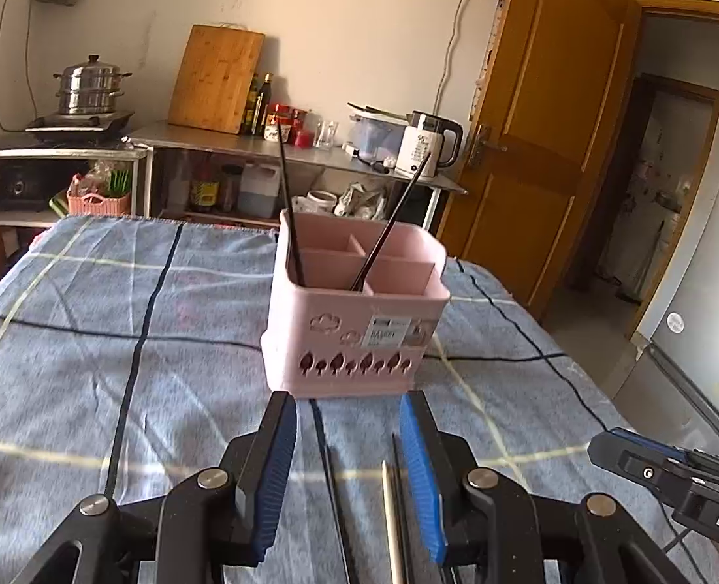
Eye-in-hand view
How do point (637,58) and point (590,277) compare, which is closer to the camera? -> point (637,58)
How do point (58,330) and point (472,5) compare, which is closer to the camera? -> point (58,330)
Estimate, in the real 3D scene, the distance from point (233,82) to point (579,98). I need it in feet. Roughly is fine. -> 5
Point (387,129) closer than 8 ft to the lens? (Y/N) -> Y
how far point (387,129) from point (637,58)
I need it in feet. Roughly is fine. -> 5
How far does the camera sit from point (579,98)? I need it in feet. Roughly is fine. -> 5
